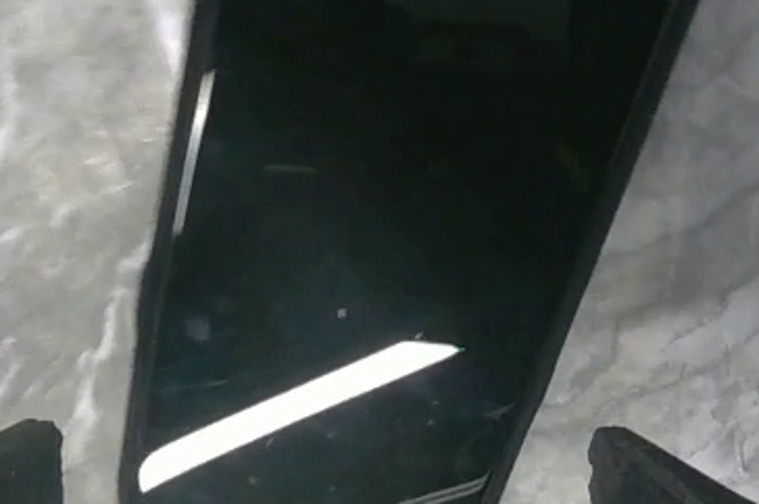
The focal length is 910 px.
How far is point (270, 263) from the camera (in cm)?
16.3
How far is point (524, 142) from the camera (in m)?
0.149
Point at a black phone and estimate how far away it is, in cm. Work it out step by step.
Pixel: (415, 209)
Endpoints: (169, 160), (606, 241)
Size in pixels = √((606 - 169)² + (241 - 160)²) = 444 px
Physical size ≈ 7.8 cm
Depth = focal length × physical size / size in pixels = 910 × 7.8 / 444 = 16.0 cm
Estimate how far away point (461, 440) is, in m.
0.173
